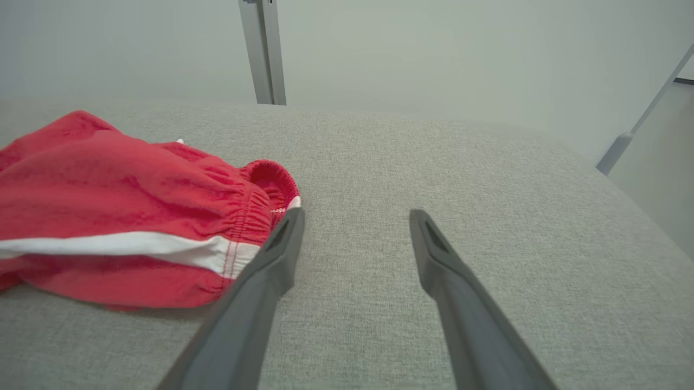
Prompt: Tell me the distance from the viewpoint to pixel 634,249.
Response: 21.6 centimetres

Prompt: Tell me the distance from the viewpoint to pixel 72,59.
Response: 63.6 centimetres

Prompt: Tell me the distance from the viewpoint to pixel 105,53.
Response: 62.8 centimetres

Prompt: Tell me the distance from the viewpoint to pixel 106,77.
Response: 66.5 centimetres

